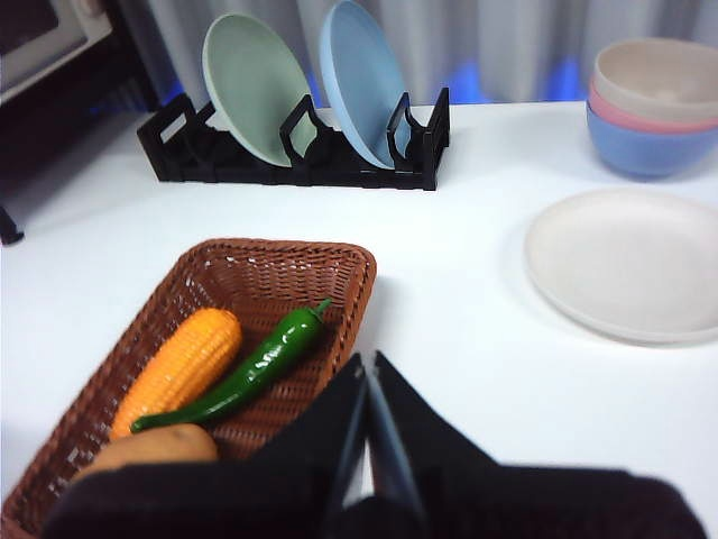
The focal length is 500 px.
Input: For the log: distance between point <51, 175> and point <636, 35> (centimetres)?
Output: About 84.6 cm.
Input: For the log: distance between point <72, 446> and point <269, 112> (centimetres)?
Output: About 46.0 cm.
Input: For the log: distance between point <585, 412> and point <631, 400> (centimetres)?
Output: About 3.7 cm.
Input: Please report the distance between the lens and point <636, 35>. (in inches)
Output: It's roughly 25.0 in from the lens.
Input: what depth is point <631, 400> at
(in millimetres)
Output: I'd say 382 mm.
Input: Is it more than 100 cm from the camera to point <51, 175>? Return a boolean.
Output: false
